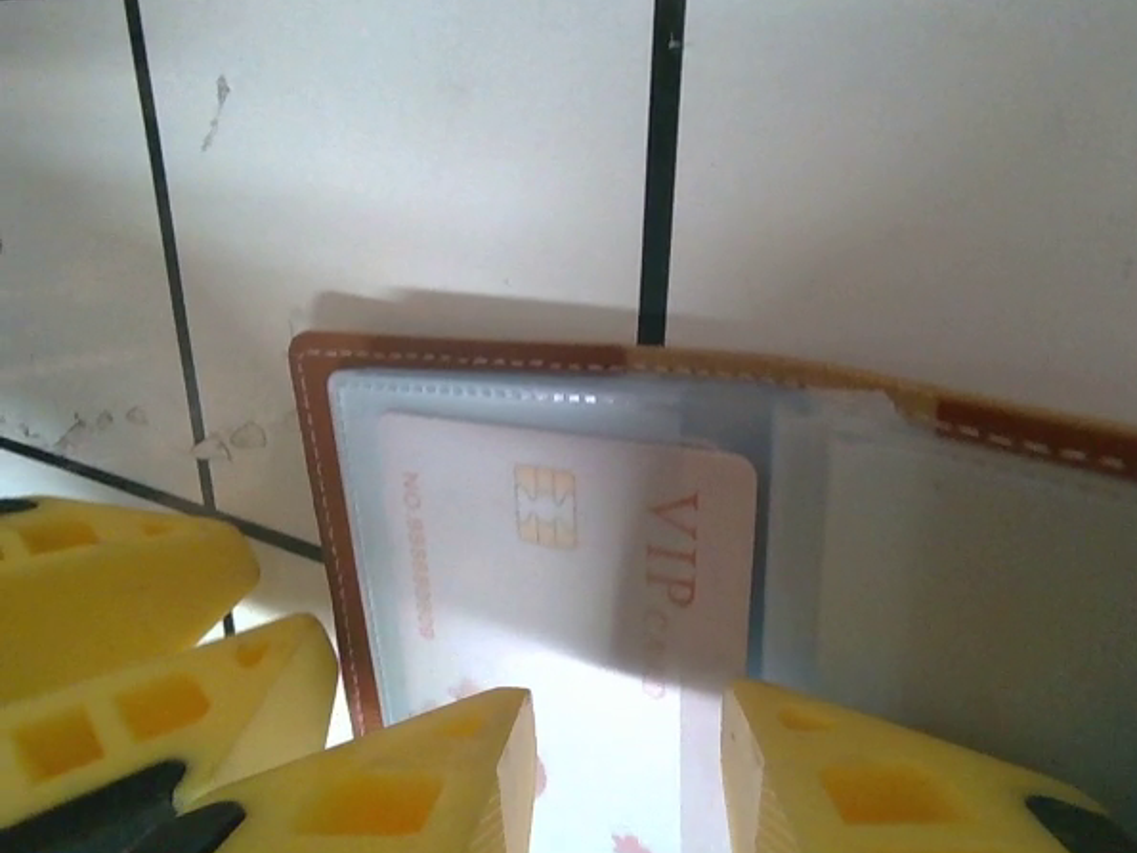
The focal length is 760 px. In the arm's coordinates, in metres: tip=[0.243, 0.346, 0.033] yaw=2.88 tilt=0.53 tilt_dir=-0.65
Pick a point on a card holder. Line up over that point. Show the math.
Card holder: pixel (990, 576)
Going straight down, the gripper lands at: (664, 681)
Error right in the image ≈ 0.038 m
Error up in the image ≈ 0.021 m
Image right, in the arm's axes = (cos(yaw), sin(yaw)) = (cos(2.88), sin(2.88)) = (-0.966, 0.259)
Image up, in the arm's axes = (-sin(yaw), cos(yaw)) = (-0.259, -0.966)
Move = error right * image right + error up * image up = 0.038 * (-0.966, 0.259) + 0.021 * (-0.259, -0.966) = (-0.042, -0.010) m
Target = tip + move = (0.243, 0.346) + (-0.042, -0.010) = (0.201, 0.336) m
Distance to move = sqrt((-0.042)^2 + (-0.010)^2) = 0.043 m
Lined up already (within 0.02 m)? 0.043 >= 0.02, so no
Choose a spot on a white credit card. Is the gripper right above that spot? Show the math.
White credit card: pixel (576, 567)
Going straight down, the gripper lands at: (664, 681)
Error right in the image ≈ -0.012 m
Error up in the image ≈ 0.014 m
Image right, in the arm's axes = (cos(yaw), sin(yaw)) = (cos(2.88), sin(2.88)) = (-0.966, 0.259)
Image up, in the arm's axes = (-sin(yaw), cos(yaw)) = (-0.259, -0.966)
Move = error right * image right + error up * image up = -0.012 * (-0.966, 0.259) + 0.014 * (-0.259, -0.966) = (0.008, -0.017) m
Target = tip + move = (0.243, 0.346) + (0.008, -0.017) = (0.251, 0.329) m
Distance to move = sqrt(0.008^2 + (-0.017)^2) = 0.019 m
Lined up (within 0.02 m)? 0.019 < 0.02, so yes
